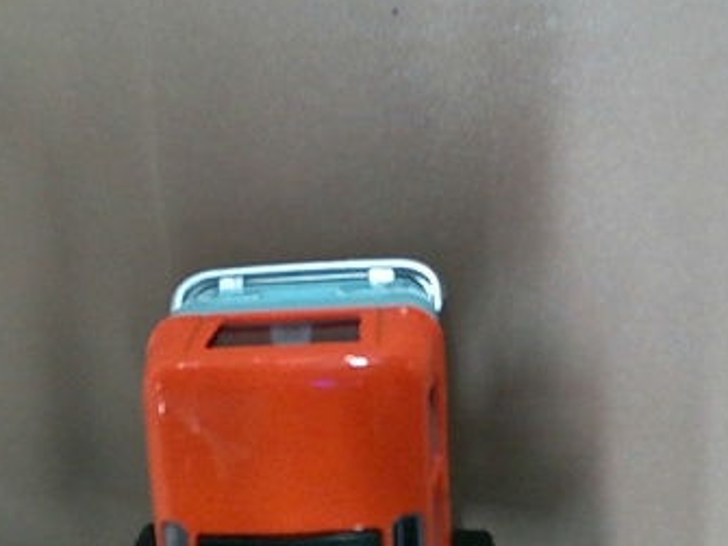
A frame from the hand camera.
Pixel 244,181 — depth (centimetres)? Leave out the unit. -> 17.5
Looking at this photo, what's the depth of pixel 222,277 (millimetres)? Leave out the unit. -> 168
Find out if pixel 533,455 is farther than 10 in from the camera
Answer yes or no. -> No
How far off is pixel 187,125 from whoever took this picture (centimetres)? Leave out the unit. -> 17.3
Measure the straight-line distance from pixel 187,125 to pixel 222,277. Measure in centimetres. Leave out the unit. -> 3.3
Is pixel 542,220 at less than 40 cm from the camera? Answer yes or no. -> Yes
